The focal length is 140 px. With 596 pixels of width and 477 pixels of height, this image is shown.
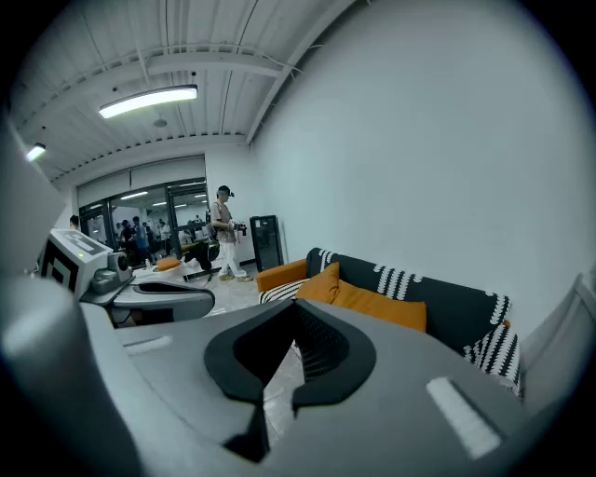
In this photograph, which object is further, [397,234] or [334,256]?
[334,256]

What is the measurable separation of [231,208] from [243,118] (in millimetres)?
1861

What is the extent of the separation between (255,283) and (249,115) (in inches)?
122.96

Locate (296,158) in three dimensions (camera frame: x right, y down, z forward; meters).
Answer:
(-0.021, -0.938, 1.585)

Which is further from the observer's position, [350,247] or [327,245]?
[327,245]

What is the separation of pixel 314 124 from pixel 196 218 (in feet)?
10.815

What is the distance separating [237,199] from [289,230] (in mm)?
1599

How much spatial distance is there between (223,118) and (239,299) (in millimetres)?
3183

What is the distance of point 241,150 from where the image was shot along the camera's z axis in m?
2.855

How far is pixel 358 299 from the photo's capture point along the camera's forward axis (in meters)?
0.654

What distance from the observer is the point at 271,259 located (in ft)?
7.861

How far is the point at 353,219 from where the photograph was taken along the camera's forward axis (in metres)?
1.051

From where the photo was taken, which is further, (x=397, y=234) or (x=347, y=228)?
(x=347, y=228)

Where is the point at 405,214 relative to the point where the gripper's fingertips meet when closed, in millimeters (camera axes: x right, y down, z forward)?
(622, -176, 586)

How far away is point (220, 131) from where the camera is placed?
2423 mm

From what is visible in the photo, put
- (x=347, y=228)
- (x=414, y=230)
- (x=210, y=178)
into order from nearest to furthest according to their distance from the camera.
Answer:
(x=414, y=230) < (x=347, y=228) < (x=210, y=178)

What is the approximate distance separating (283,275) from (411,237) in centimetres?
112.9

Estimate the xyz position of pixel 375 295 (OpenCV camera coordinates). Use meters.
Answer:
(0.413, 0.319, 0.666)

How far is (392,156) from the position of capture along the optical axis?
26.49 inches

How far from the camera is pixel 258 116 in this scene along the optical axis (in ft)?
6.269

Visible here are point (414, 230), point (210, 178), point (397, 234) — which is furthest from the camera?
point (210, 178)

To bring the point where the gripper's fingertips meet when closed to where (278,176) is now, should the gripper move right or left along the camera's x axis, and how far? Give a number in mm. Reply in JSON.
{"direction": "left", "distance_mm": 299}

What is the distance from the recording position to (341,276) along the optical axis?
1135 millimetres

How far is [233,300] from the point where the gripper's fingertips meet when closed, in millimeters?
2203

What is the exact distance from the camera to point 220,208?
2.209 meters

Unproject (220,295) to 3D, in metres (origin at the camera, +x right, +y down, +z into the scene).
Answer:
(-1.261, 0.963, 2.012)

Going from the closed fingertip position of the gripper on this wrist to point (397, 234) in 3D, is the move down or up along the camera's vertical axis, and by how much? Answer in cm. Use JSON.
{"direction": "up", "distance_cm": 6.5}
